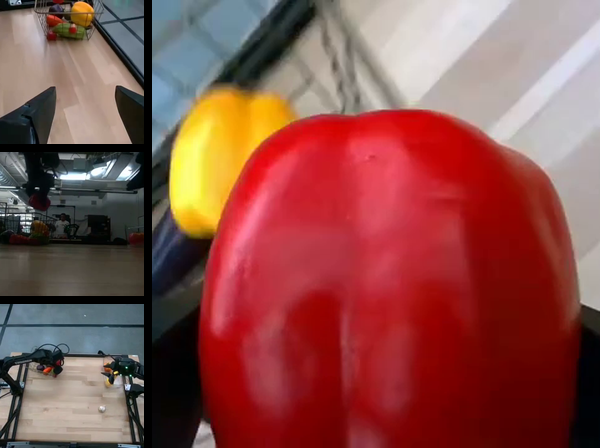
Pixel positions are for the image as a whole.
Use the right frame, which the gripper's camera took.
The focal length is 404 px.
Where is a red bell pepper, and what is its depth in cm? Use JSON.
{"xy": [388, 274], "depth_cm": 6.3}
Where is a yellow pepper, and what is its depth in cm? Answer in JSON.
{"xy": [214, 157], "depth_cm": 19.6}
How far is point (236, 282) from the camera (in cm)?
6.9
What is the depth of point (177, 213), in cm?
20.5
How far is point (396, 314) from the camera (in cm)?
6.1
